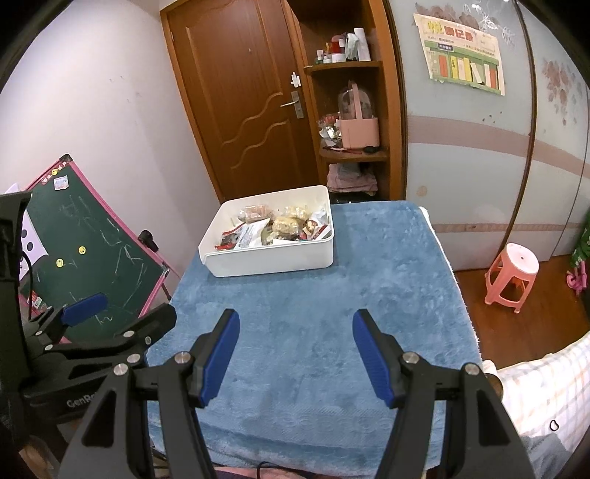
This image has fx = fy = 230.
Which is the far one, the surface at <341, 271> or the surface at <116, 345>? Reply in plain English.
I'd go with the surface at <341, 271>.

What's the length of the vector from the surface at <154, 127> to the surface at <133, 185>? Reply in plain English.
Looks like 41.6 centimetres.

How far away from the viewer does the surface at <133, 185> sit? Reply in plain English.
Maybe 93.2 centimetres.

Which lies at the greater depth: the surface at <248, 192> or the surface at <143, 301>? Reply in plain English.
It's the surface at <248, 192>.

